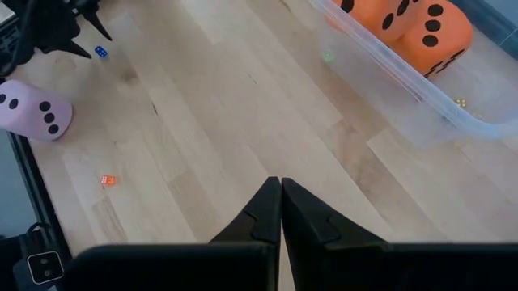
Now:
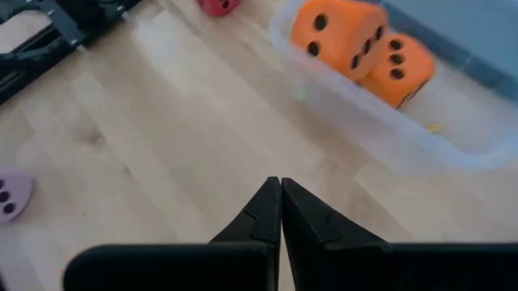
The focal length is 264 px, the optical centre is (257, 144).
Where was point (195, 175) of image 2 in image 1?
[217, 121]
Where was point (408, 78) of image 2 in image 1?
[441, 46]
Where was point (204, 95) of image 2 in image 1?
[234, 47]
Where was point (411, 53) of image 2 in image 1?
[449, 21]
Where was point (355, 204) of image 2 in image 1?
[365, 166]
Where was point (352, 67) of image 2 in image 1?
[384, 27]
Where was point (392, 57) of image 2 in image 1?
[428, 23]
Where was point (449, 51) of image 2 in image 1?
[494, 25]
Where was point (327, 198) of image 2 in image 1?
[338, 157]
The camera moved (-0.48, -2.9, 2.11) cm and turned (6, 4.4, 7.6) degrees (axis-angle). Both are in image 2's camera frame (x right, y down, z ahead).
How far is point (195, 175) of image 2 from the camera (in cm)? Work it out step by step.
In image 1: (217, 121)
Lens distortion: small
With the camera's turn undone = (217, 121) rotated by (-6, -4.4, -7.6) degrees = (195, 155)
Parallax in y = 155 - 175 = -20 px
Pixels from centre = 155 - 144 = 11 px
Depth = (focal length · move down - pixels from centre · move ahead) / parallax = (264 · (-2.9) - 11 · 2.11) / (-20) = (-765.6 - 23.21) / (-20) = -788.81 / (-20) = 39.4 cm
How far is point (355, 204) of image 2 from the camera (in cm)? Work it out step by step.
In image 1: (365, 166)
Lens distortion: small
With the camera's turn undone = (365, 166) rotated by (-6, -4.4, -7.6) degrees = (347, 180)
Parallax in y = 180 - 204 = -24 px
Pixels from centre = 180 - 144 = 36 px
Depth = (focal length · move down - pixels from centre · move ahead) / parallax = (264 · (-2.9) - 36 · 2.11) / (-24) = (-765.6 - 75.96) / (-24) = -841.56 / (-24) = 35.1 cm
